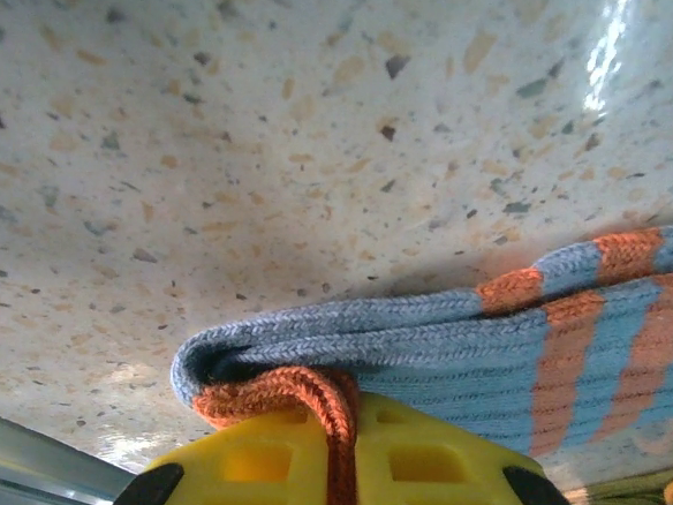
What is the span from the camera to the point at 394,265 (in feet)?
0.246

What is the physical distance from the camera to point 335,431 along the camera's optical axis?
72 mm

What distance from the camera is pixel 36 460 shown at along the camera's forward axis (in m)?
0.137

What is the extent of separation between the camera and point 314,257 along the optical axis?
2.81 inches

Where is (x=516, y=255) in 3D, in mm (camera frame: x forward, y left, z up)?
(76, -31, 0)

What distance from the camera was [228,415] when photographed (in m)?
0.080

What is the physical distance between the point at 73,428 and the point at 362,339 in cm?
8.5

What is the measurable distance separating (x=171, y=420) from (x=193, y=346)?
0.045 metres

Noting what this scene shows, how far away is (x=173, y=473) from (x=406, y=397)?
50mm

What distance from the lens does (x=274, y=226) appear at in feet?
0.213

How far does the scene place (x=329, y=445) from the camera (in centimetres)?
7.2

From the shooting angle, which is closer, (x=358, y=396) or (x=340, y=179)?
(x=340, y=179)

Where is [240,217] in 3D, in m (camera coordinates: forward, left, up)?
(0.063, 0.014, 0.005)

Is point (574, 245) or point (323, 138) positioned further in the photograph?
point (574, 245)

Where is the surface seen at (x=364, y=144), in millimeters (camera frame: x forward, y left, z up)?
(56, -3, 13)

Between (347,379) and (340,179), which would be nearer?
(340,179)

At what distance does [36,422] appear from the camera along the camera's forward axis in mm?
109

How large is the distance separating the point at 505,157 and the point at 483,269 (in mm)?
25

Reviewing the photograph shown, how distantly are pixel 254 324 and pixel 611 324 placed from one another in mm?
65

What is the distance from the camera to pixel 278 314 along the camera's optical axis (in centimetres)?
8.0

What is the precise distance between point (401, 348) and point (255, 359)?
2.6 centimetres
